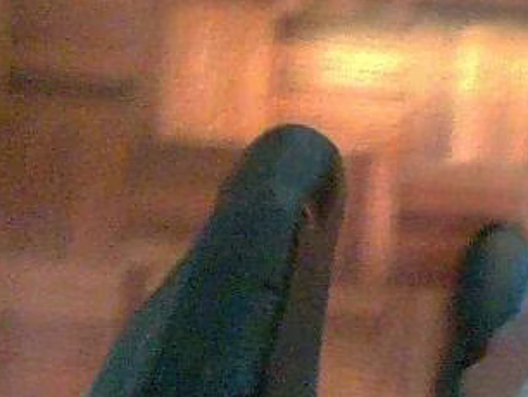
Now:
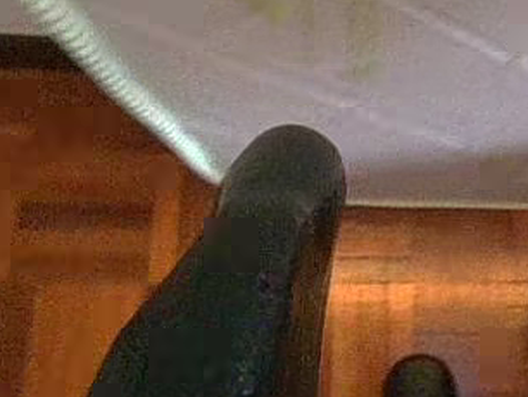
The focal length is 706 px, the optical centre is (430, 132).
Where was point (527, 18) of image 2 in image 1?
out of view
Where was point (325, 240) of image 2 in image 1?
on the gripper
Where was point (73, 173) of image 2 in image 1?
out of view
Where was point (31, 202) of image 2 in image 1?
out of view
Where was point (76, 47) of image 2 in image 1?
out of view
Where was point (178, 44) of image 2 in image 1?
out of view
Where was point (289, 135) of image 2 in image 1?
on the gripper
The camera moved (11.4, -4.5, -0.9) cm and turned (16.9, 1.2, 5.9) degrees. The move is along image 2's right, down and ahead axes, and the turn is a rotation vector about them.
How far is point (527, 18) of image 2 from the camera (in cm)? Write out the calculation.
Same point in image 1: out of view, so can't triangulate
Estimated depth ≈ 28.2 cm
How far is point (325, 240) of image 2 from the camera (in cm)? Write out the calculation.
Same point in image 1: it moves with the camera, so can't triangulate
Estimated depth ≈ 8.4 cm
